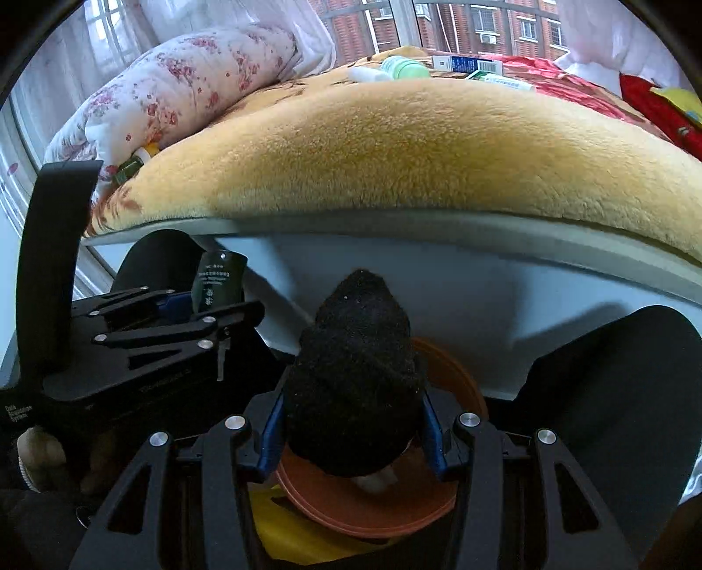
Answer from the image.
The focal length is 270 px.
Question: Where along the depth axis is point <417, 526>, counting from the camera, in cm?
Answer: 18.8 centimeters

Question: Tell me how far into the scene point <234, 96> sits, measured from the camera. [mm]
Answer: 436 millimeters

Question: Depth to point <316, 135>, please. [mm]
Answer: 135 millimeters

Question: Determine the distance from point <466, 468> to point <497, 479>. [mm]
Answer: 11 millimeters

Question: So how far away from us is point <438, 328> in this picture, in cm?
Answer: 28.4 centimeters

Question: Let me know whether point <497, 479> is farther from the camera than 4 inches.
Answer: No

